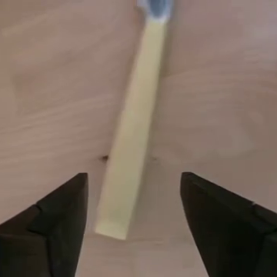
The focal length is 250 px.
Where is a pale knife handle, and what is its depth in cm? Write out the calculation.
Position in the image: (131, 132)
Endpoints: (120, 114), (152, 121)
Apparent span = sqrt((152 - 120)^2 + (121 - 114)^2) = 33 px
Real span ≈ 1.7 cm
Distance = focal length * real span / apparent span = 250 * 1.7 / 33 = 12.9 cm
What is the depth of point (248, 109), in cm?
12.7
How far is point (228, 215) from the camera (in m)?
0.070
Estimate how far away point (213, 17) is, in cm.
12.1
